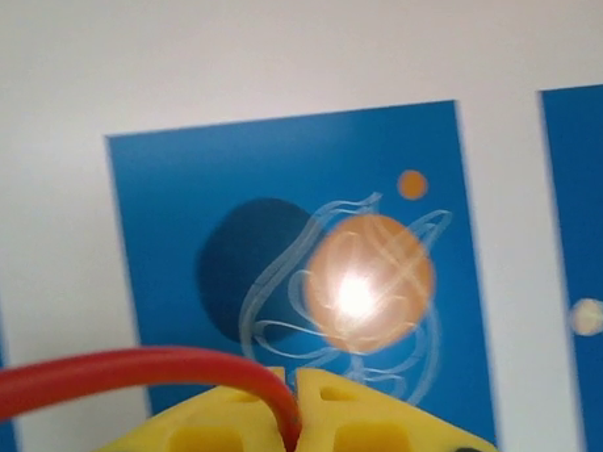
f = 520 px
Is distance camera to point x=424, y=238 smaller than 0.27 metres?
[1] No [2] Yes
1
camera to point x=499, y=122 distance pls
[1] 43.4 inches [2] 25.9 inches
2
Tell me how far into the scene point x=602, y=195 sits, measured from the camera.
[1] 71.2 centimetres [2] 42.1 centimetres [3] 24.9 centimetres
1
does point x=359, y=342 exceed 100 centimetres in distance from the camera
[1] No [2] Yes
1
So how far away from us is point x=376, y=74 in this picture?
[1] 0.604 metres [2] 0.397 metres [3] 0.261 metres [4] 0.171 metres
1
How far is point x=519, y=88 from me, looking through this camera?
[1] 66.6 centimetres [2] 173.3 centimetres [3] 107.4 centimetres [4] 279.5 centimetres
1
